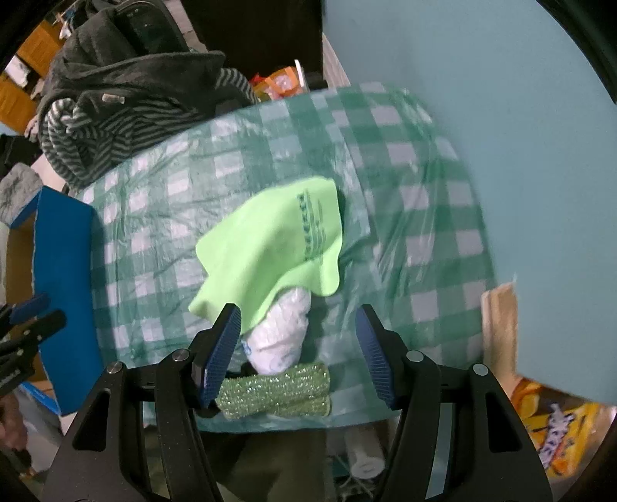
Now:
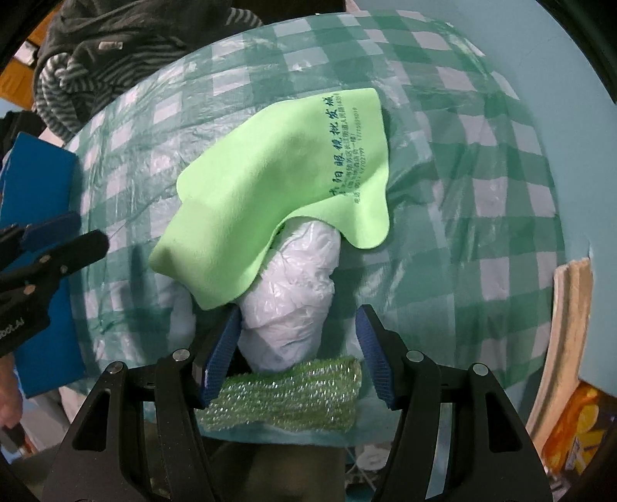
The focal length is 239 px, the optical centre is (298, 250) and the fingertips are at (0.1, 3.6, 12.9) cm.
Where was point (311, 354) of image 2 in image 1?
[296, 361]
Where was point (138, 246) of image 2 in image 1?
[166, 293]
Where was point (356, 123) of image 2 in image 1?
[319, 211]
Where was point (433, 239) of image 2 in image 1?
[373, 284]
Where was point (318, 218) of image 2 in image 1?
[299, 285]
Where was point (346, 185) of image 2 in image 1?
[313, 253]
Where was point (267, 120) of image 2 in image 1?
[260, 209]
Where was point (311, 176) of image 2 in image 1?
[290, 252]
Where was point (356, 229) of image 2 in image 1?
[320, 282]
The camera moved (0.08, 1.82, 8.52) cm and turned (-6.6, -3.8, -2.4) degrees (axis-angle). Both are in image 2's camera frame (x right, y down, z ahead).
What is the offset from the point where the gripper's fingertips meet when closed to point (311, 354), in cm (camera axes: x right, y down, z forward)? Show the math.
Same point in image 1: (296, 361)
Lens distortion: too large to triangulate
Estimated depth ≈ 12.0 cm
Right of the camera ≈ 0.7 cm
Down from the camera ≈ 5.6 cm
From the fingertips = (right, down, depth) − fingertips = (0.7, 5.6, 12.0) − (0.1, 3.6, 12.9) = (0.6, 2.0, -0.9) cm
Would closing now pinch that exact spot? maybe
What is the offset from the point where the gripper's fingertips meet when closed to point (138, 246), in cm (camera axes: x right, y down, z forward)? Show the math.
Same point in image 1: (166, 293)
Lens distortion: too large to triangulate
Estimated depth ≈ 17.4 cm
Right of the camera ≈ -13.9 cm
Down from the camera ≈ -0.4 cm
From the fingertips = (right, down, depth) − fingertips = (-13.9, -0.4, 17.4) − (0.1, 3.6, 12.9) = (-14.0, -4.0, 4.5) cm
Would closing now pinch that exact spot? no
